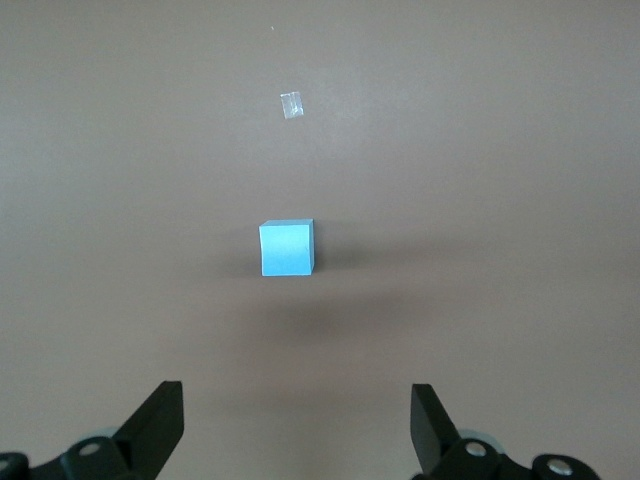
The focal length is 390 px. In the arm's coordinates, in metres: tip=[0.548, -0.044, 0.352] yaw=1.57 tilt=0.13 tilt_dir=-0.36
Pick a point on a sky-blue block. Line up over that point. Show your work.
Sky-blue block: at (287, 248)
Going straight down, the gripper lands at: (327, 234)
Offset right in the image ~ -0.046 m
Offset up in the image ~ -0.004 m
Image right, in the arm's axes = (cos(yaw), sin(yaw)) = (cos(1.57), sin(1.57)) = (0.001, 1.000)
Image up, in the arm's axes = (-sin(yaw), cos(yaw)) = (-1.000, 0.001)
Move = offset right * image right + offset up * image up = -0.046 * (0.001, 1.000) + (-0.004) * (-1.000, 0.001) = (0.004, -0.046) m
Target = tip + move = (0.548, -0.044) + (0.004, -0.046) = (0.552, -0.090) m
Length of the move = sqrt(0.004**2 + (-0.046)**2) = 0.046 m
Lined up before the move (within 0.02 m)? 0.046 >= 0.02, so no
